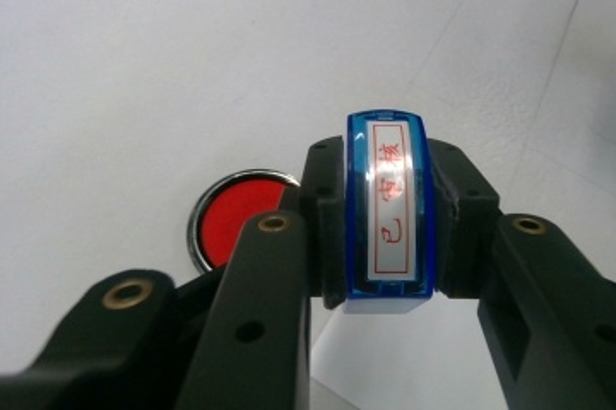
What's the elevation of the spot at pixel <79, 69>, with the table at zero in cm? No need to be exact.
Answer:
0
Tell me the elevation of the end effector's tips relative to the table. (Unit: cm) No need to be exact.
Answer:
10
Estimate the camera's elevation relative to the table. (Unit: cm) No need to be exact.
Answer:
19
